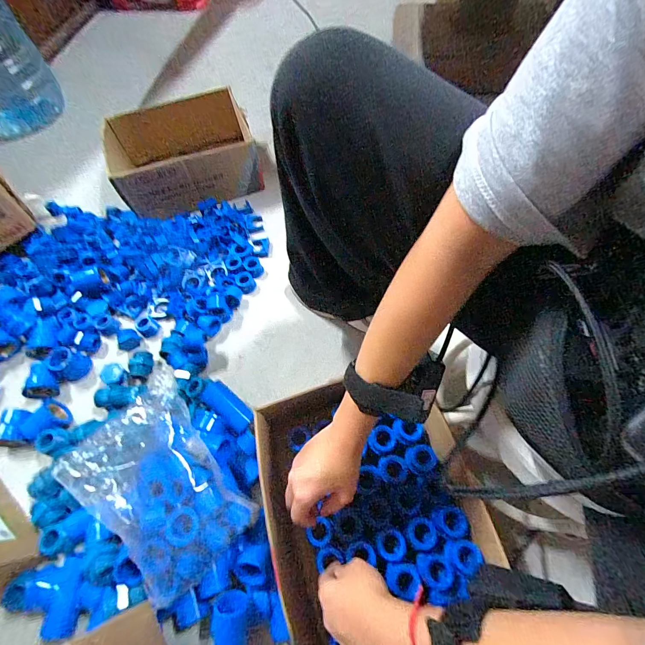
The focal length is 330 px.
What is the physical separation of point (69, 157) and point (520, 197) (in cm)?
123.6

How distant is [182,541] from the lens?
37.4 cm

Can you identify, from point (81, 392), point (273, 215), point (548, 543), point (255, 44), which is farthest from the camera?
point (255, 44)

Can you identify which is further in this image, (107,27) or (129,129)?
(107,27)

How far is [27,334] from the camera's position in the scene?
0.583m

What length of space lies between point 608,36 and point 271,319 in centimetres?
54.3

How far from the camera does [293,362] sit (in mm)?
591

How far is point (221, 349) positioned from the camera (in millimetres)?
594

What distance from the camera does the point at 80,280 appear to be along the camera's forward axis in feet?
1.977

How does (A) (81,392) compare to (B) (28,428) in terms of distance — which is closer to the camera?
(B) (28,428)

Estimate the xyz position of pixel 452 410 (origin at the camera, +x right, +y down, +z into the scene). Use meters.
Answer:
(0.161, 0.110, 0.415)

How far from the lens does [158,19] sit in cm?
112.0

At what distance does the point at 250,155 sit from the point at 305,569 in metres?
0.729

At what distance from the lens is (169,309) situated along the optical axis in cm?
62.4

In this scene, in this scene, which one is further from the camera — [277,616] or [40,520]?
[40,520]

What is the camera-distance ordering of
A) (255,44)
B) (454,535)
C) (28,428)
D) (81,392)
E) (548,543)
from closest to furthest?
1. (454,535)
2. (548,543)
3. (28,428)
4. (81,392)
5. (255,44)

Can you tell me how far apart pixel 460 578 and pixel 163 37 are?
1.627 meters

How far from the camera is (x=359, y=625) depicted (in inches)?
11.14

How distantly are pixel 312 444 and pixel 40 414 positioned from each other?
442 millimetres

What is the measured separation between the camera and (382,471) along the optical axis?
43.5 cm

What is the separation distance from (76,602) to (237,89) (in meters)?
1.396

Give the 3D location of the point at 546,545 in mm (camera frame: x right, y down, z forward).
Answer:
(294, 293, 438)

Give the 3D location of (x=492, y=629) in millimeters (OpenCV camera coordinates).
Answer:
(103, 186, 202)
